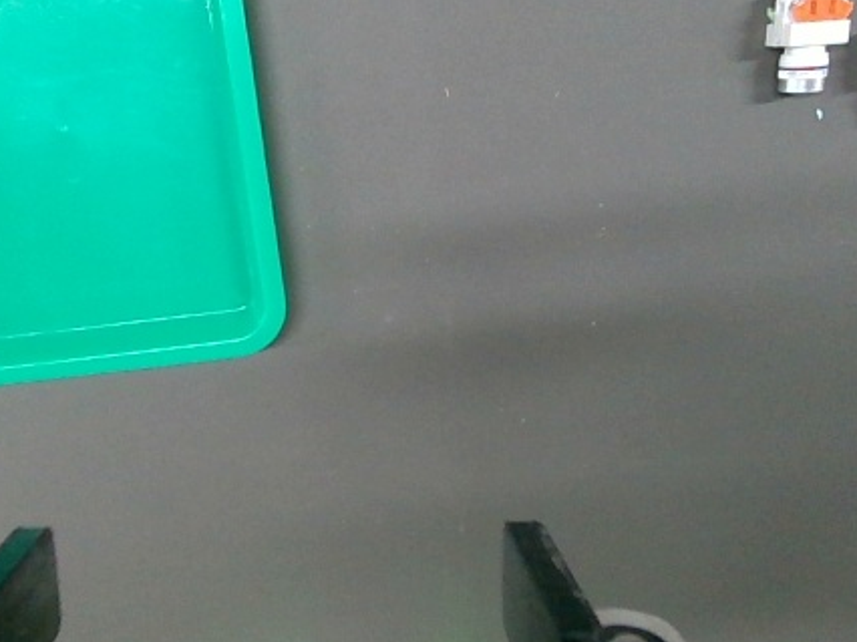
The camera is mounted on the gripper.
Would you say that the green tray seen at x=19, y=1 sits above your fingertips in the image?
yes
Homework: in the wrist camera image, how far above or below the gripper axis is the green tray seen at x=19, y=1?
up 0.209 m
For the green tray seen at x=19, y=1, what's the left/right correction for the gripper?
left 0.186 m
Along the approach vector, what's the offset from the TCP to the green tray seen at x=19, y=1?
approximately 0.340 m
